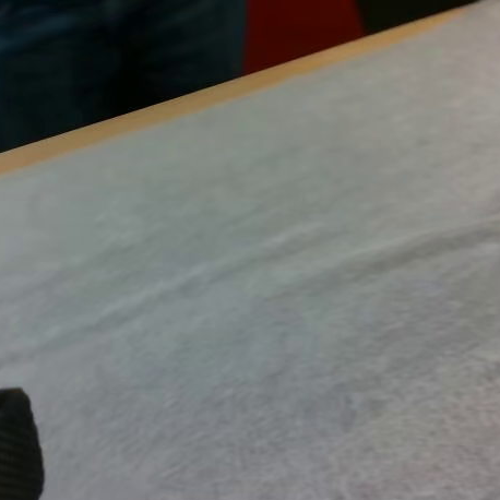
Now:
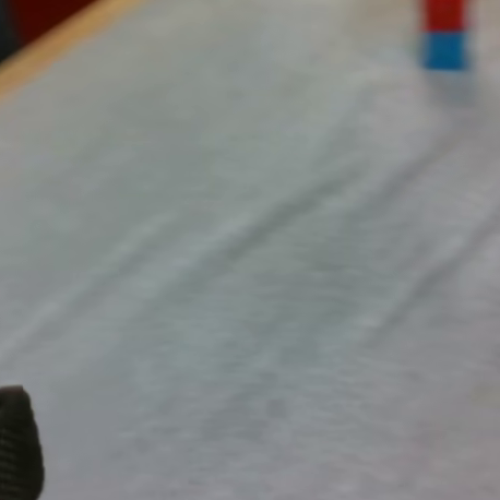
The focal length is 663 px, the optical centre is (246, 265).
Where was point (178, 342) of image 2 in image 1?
[294, 332]
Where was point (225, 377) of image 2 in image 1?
[330, 372]
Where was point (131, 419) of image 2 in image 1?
[234, 385]
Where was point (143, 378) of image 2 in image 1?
[254, 353]
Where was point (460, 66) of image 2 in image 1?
out of view
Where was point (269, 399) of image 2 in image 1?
[368, 401]
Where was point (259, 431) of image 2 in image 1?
[351, 426]
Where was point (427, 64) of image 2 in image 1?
out of view
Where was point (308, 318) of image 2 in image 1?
[424, 342]
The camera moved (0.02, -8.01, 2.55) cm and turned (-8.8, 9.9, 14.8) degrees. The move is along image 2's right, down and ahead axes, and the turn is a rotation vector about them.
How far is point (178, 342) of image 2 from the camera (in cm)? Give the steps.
Match in image 1: (294, 332)
Lens distortion: small
Without the rotation = (294, 332) rotated by (8.8, -9.9, -14.8) degrees = (183, 231)
Disparity in y = 231 − 342 = -111 px
Pixels from centre = 231 − 265 = -34 px
Depth = (focal length × move down − pixels from centre × move ahead) / disparity = (663 × (-8.01) − (-34) × 2.55) / (-111) = (-5310.63 − (-86.7)) / (-111) = -5223.93 / (-111) = 47.1 cm
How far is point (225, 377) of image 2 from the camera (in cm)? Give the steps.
Match in image 1: (330, 372)
Lens distortion: small
Without the rotation = (330, 372) rotated by (8.8, -9.9, -14.8) degrees = (227, 260)
Disparity in y = 260 − 377 = -117 px
Pixels from centre = 260 − 265 = -5 px
Depth = (focal length × move down − pixels from centre × move ahead) / disparity = (663 × (-8.01) − (-5) × 2.55) / (-117) = (-5310.63 − (-12.75)) / (-117) = -5297.88 / (-117) = 45.3 cm
